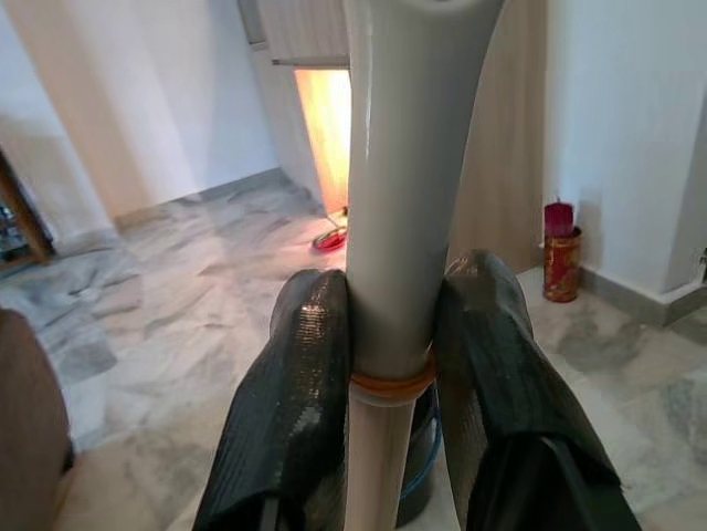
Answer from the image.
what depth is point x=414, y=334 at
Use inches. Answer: 3.5 inches.
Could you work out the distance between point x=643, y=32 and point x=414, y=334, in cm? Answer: 120.5 centimetres.
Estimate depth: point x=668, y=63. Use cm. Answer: 95.9 centimetres.
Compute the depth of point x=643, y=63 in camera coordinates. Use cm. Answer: 100.5 centimetres.
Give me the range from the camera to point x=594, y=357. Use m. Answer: 1.158 metres.
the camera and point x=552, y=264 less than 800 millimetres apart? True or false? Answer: False.
